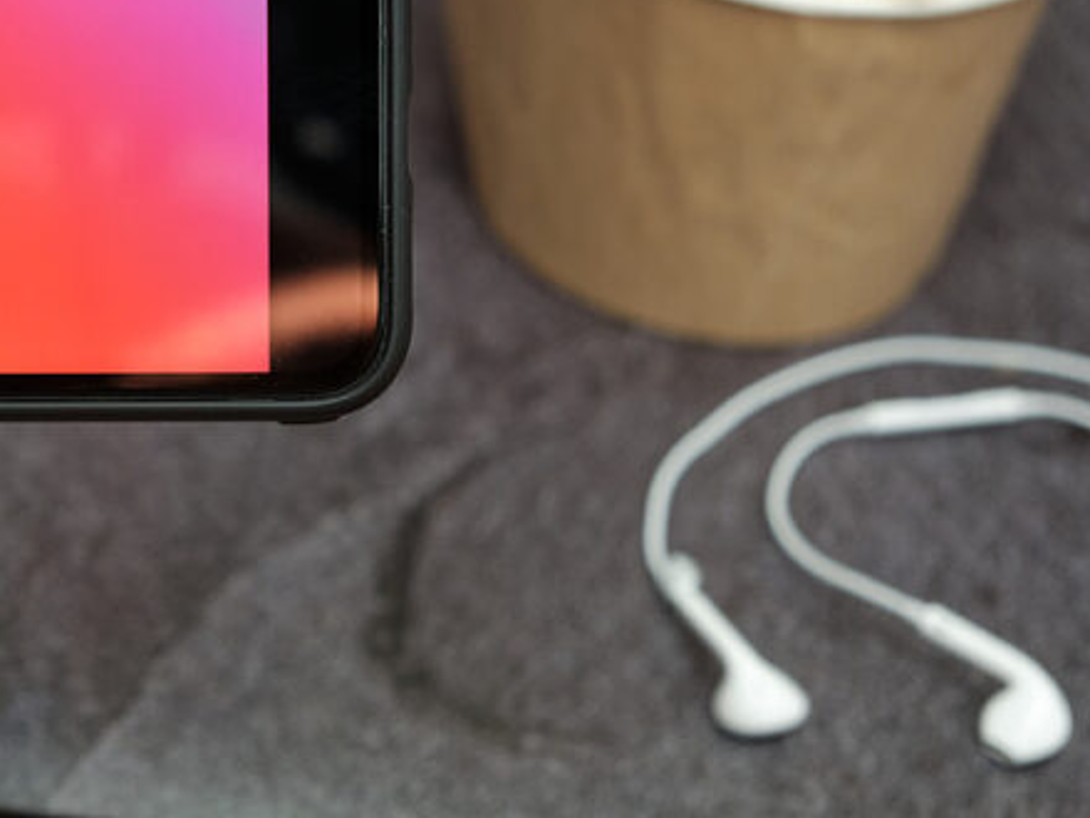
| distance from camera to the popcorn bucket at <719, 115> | 42.7 centimeters |
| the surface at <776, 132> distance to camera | 42.6 centimeters |
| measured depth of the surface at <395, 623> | 43.3 centimeters |
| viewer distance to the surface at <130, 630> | 43.6 centimeters |
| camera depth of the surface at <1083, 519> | 44.1 centimeters |
